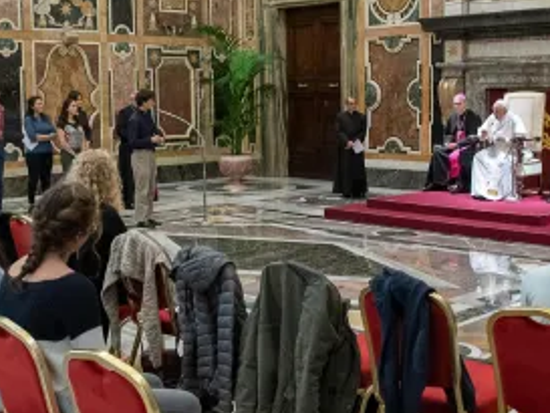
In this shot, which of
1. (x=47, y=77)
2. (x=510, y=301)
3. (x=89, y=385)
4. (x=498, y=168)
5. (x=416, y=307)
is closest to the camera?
(x=89, y=385)

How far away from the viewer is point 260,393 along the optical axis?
3276mm

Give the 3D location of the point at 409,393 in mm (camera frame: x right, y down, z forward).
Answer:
(433, 602, 3044)

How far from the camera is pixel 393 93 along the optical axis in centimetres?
1295

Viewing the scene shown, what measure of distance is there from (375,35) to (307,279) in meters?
10.4

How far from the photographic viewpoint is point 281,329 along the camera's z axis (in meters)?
3.22

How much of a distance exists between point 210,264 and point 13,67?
923 cm

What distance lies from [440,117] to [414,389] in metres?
9.70

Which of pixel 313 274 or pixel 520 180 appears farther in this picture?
pixel 520 180

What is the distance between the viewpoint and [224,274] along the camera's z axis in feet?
11.5

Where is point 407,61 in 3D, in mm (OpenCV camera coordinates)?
(1804, -1976, 12733)

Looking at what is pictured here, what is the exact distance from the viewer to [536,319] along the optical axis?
2.57 metres

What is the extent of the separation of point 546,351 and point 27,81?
10.6 metres

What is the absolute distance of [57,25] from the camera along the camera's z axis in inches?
488

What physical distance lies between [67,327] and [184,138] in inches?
458

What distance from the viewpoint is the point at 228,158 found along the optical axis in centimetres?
1329

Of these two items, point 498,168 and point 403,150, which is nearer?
point 498,168

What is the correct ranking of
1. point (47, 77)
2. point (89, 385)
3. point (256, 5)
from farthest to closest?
point (256, 5) → point (47, 77) → point (89, 385)

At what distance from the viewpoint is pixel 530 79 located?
11.3m

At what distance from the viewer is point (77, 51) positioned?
1263 centimetres

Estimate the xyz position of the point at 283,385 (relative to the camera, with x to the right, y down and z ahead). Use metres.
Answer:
(0.03, 0.62, 3.25)

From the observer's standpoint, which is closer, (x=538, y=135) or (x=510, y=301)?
(x=510, y=301)

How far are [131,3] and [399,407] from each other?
432 inches
